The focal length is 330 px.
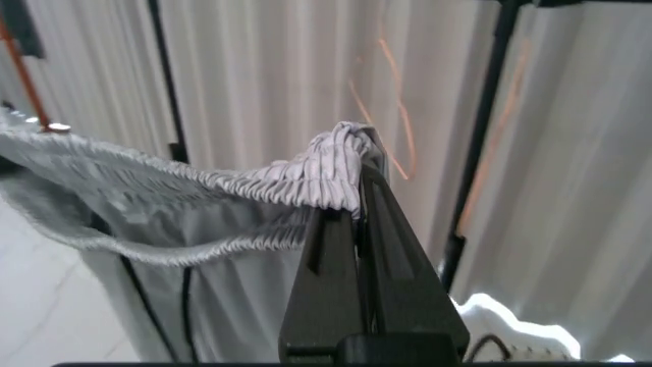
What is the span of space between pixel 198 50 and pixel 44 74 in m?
1.773

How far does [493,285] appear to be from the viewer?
1.245 metres

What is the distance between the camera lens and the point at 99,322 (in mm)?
1232

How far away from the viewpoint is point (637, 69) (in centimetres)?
79.9

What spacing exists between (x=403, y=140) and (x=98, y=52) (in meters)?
1.922

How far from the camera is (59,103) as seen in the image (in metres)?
2.556

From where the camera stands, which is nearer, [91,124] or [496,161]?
[496,161]

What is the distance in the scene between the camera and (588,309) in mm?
1091

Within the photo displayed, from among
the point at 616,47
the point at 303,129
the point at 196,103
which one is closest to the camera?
the point at 616,47

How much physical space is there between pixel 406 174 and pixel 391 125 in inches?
7.75

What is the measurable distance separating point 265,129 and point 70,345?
1.099 meters

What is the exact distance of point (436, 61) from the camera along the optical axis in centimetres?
103.1

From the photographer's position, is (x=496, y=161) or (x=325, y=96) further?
(x=325, y=96)

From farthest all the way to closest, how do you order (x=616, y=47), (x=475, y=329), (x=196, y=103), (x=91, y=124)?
(x=91, y=124) → (x=196, y=103) → (x=475, y=329) → (x=616, y=47)

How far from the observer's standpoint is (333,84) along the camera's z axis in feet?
4.160

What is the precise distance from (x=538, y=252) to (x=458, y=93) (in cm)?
60.1

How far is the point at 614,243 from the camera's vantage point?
0.975 meters

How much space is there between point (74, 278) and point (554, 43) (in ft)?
6.364

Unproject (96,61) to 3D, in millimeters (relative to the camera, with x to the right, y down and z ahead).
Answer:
(-1400, -749, 2019)

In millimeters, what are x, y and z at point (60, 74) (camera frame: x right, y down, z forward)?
(-1877, -773, 2336)

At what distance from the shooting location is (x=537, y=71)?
2.964 ft

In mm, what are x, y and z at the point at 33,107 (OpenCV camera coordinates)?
(-2481, -644, 2794)

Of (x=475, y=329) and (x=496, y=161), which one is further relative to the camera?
(x=475, y=329)
